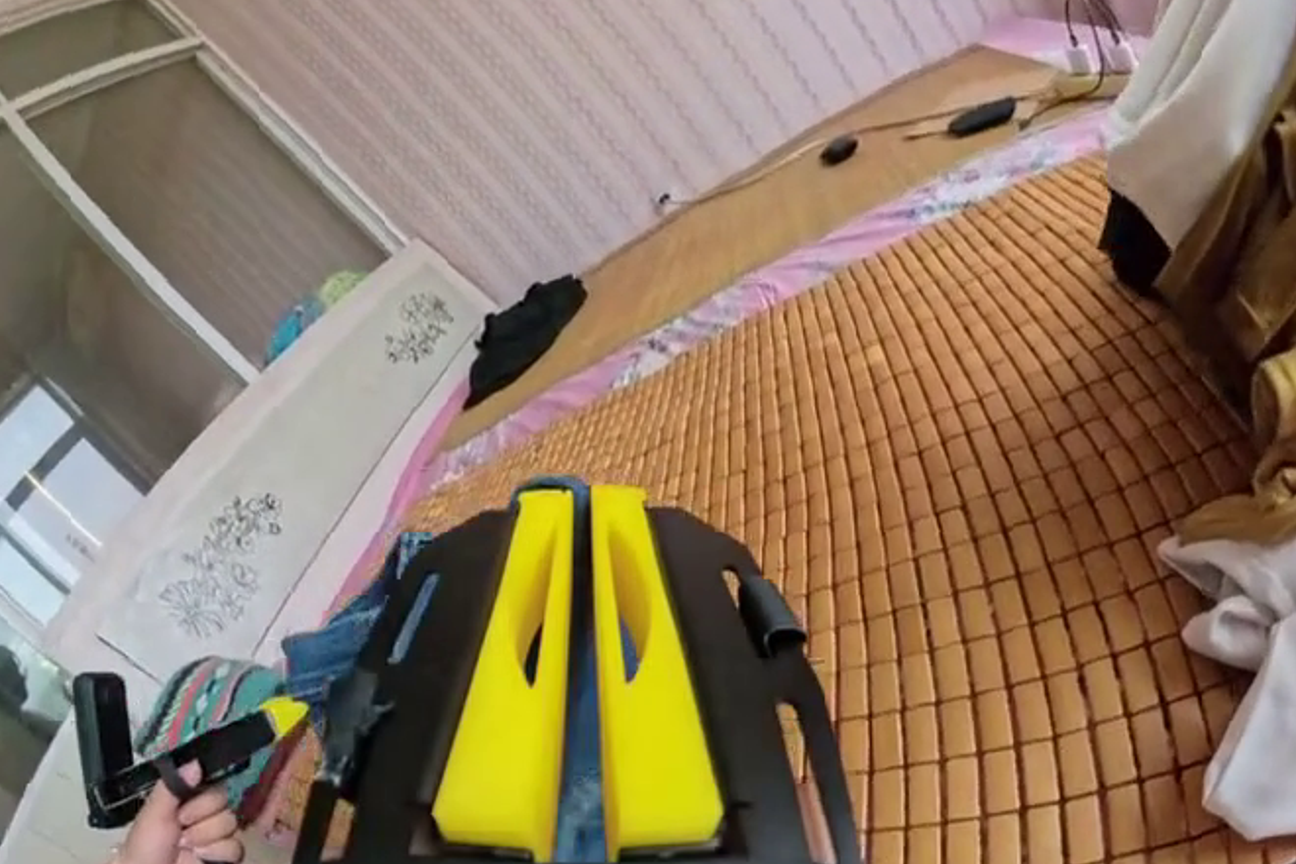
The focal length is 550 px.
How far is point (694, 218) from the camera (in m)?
1.572
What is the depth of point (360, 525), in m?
1.525
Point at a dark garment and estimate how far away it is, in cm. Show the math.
Location: (511, 342)
Endpoints: (469, 379), (577, 279)
Size in the image = sqrt((577 - 469)**2 + (379 - 279)**2) = 147 px
True size ~ 50.9 cm
Depth = focal length * true size / size in the image = 550 * 50.9 / 147 = 190.4 cm
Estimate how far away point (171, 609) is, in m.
1.126
